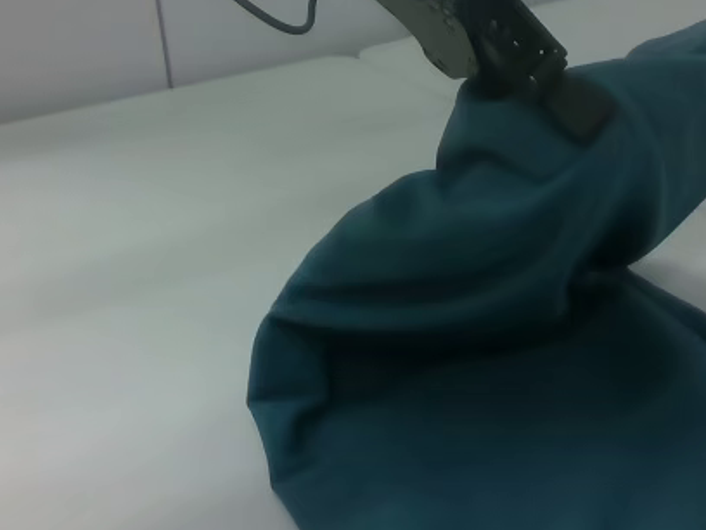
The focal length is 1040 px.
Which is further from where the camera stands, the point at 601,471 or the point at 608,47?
the point at 608,47

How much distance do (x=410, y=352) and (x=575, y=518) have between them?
0.132 m

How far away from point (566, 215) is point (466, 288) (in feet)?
0.194

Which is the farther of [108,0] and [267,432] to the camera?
[108,0]

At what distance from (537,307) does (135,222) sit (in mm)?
314

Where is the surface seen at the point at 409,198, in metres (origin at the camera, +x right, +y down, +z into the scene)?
(0.025, -0.030, 0.467)

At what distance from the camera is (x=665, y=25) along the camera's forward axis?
1041mm

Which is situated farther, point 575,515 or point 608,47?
point 608,47

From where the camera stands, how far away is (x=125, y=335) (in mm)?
587

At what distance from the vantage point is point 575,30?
1.052 metres

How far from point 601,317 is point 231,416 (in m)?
0.201

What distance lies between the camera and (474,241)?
18.36 inches

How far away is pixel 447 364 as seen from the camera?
0.527m

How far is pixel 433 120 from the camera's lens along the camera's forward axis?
2.805 ft

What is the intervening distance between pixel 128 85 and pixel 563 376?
0.602 metres

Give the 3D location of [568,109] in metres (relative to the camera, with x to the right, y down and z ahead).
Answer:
(0.093, -0.067, 0.453)

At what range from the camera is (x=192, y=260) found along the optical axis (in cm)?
66.1

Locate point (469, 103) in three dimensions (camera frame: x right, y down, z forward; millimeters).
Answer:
(53, -73, 472)

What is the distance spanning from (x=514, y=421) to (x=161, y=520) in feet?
0.536

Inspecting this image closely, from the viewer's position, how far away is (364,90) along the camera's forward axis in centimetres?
93.5

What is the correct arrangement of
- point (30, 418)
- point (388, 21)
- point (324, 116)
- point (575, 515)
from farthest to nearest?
point (388, 21), point (324, 116), point (30, 418), point (575, 515)

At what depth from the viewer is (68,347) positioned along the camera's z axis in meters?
0.580

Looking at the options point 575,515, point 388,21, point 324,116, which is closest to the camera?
point 575,515
